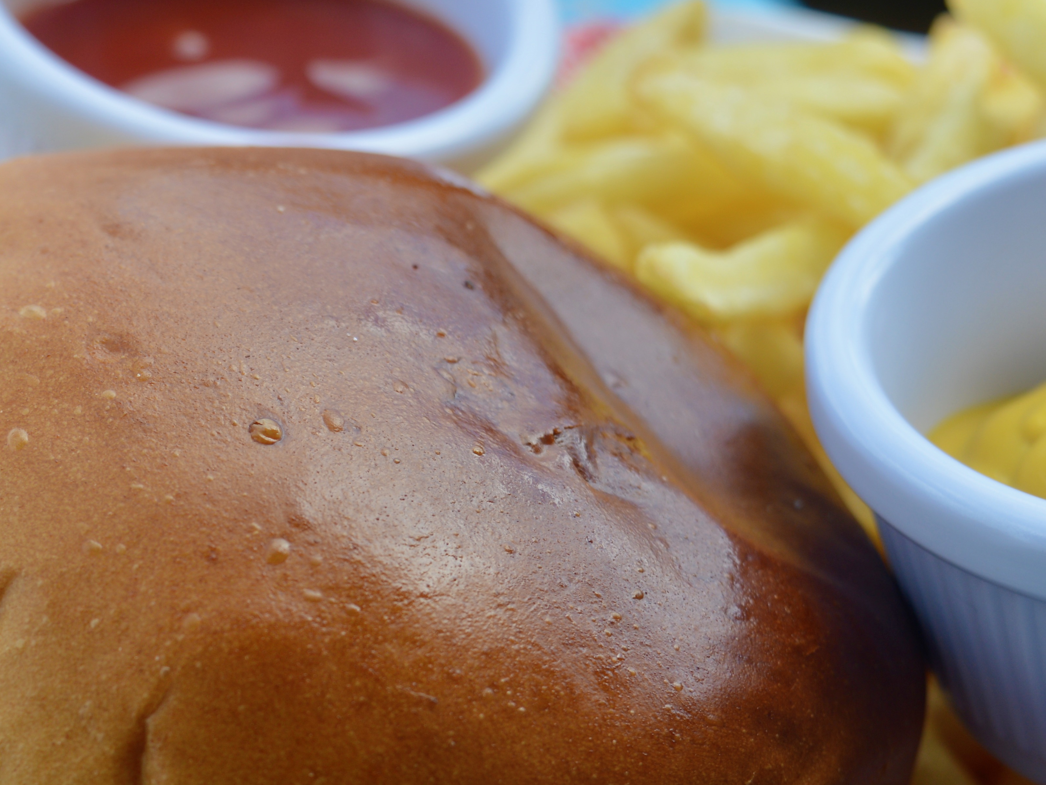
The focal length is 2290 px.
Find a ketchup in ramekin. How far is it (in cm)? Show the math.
Pixel: (260, 50)
Edges: (21, 18), (480, 73)
Apparent span = sqrt((480 - 21)**2 + (73 - 18)**2) = 462 px
Physical span ~ 5.4 cm
Depth = focal length * physical span / apparent span = 2290 * 5.4 / 462 = 26.8 cm
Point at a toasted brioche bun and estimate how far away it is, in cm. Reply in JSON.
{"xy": [297, 621], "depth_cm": 16.5}
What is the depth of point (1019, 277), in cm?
21.3
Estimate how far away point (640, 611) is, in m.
0.175
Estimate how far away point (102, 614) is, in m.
0.165
